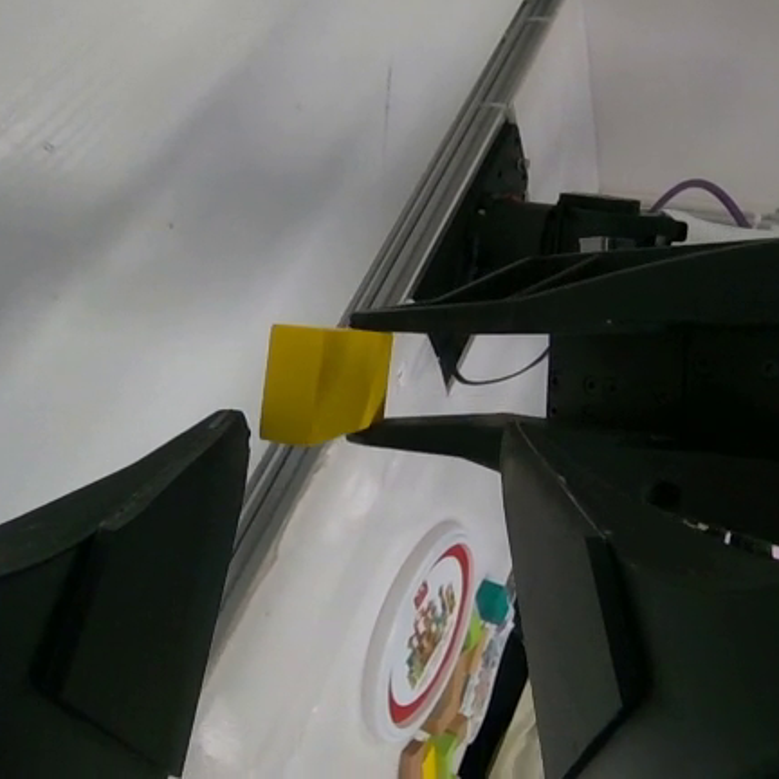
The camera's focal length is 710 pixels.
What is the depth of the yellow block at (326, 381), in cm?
14.9
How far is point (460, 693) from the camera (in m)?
0.74
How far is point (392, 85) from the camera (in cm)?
42.5
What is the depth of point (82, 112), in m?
0.25
